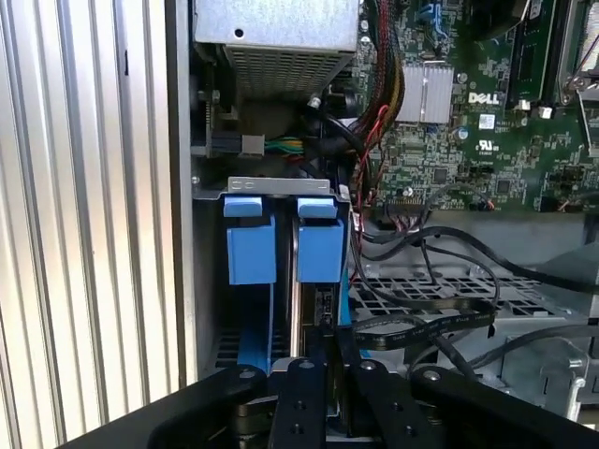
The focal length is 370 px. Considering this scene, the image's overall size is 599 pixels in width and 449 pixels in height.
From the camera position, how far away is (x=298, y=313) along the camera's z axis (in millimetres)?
179

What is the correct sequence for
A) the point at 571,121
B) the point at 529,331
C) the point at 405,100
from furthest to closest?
the point at 571,121, the point at 405,100, the point at 529,331

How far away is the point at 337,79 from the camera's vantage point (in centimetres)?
28.2

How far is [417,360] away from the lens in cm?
24.4

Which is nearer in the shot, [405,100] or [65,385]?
[405,100]

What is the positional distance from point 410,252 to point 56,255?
30.2 cm

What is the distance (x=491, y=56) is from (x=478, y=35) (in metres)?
0.040

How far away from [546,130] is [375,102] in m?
0.182

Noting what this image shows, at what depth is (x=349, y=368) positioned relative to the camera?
10.7cm

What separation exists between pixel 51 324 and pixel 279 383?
294 mm

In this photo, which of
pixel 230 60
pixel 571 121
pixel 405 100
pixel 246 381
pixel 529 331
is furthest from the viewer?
pixel 571 121

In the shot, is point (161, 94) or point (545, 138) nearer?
point (161, 94)

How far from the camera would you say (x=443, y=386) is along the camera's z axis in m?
0.094

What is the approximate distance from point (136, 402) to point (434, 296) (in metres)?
0.279

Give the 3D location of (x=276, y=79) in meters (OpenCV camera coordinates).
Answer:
(-0.012, -0.081, 0.199)

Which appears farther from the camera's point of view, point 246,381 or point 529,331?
point 529,331

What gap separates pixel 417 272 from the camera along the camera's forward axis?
337mm

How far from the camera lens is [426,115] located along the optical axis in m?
0.294

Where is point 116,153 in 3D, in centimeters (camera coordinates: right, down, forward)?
(-14.7, -6.1, 29.7)

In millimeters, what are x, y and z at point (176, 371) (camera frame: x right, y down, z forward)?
(-111, 130, 335)

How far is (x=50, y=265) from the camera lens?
0.304 m

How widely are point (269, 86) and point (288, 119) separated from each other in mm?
66

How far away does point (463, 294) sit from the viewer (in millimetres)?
290
